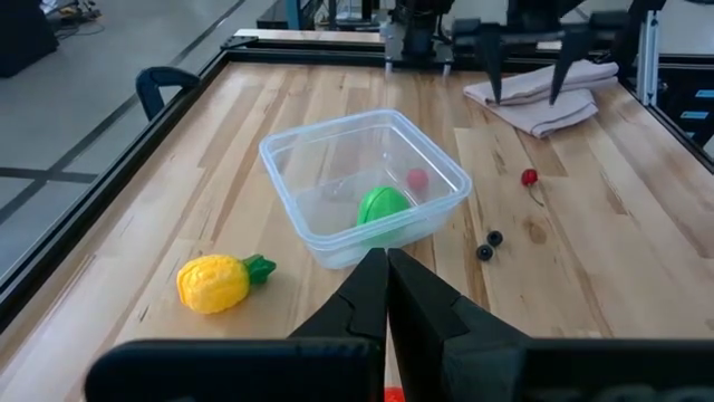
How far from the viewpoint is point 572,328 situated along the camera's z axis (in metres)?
0.30

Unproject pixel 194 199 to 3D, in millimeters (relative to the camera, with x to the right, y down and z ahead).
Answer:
(-189, -6, 414)

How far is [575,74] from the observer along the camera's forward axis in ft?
1.86

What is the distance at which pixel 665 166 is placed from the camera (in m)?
0.46

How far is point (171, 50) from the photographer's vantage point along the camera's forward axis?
3.23 m

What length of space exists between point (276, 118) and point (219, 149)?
0.10m

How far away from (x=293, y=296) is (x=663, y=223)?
398 millimetres

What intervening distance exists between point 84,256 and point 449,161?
0.37m

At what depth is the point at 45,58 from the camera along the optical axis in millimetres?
3102

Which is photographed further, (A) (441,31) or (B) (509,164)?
(A) (441,31)

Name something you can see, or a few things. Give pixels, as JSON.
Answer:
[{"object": "tupperware", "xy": [365, 182]}]

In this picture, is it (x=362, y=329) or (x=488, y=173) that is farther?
(x=488, y=173)

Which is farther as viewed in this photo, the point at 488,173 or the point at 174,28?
the point at 174,28

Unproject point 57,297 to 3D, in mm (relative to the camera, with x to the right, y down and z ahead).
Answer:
(-269, 83, 318)

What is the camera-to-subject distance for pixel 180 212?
15.63 inches

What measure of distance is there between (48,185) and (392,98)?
2.10 meters

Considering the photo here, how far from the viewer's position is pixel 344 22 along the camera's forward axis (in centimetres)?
265.8

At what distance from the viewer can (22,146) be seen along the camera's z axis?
212.4cm
